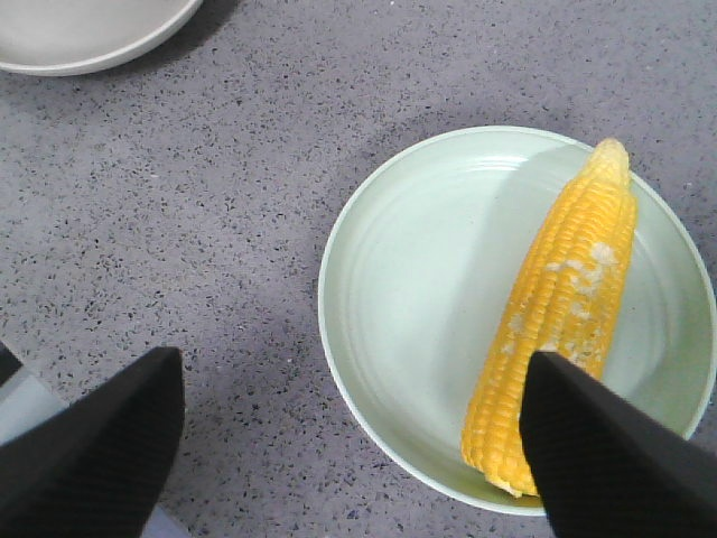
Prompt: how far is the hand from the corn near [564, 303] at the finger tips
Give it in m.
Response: Around 0.140 m

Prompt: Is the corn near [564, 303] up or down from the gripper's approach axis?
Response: Down

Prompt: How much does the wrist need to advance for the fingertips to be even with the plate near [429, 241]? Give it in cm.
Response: Around 18.2 cm

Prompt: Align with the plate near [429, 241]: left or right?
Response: Right

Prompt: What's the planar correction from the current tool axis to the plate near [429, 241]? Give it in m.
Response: 0.042 m to the right, then 0.033 m down

